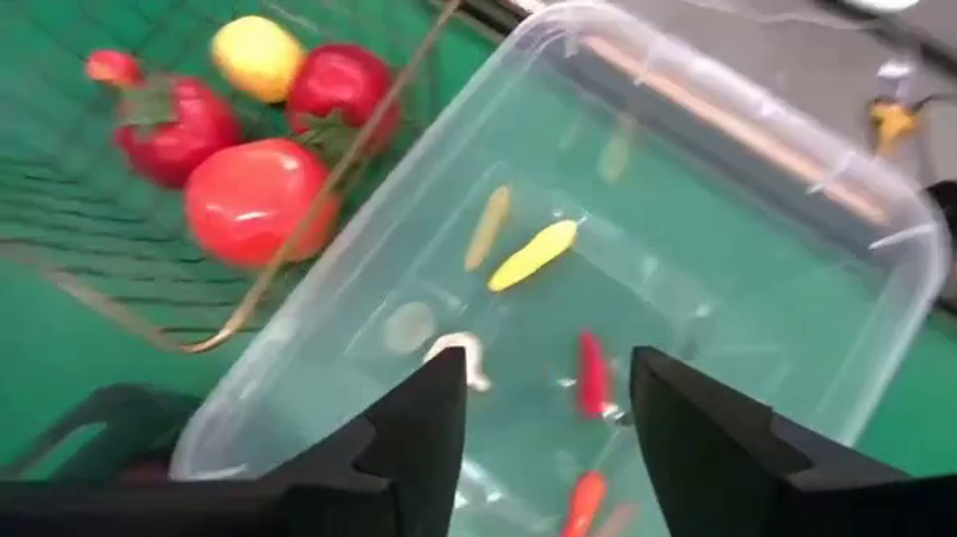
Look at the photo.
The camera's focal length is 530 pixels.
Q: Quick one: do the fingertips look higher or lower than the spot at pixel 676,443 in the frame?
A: higher
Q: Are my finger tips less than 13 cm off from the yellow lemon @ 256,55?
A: no
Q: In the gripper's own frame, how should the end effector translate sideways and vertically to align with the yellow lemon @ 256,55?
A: 17.5 cm left; 7.8 cm up
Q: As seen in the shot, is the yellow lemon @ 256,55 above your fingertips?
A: yes
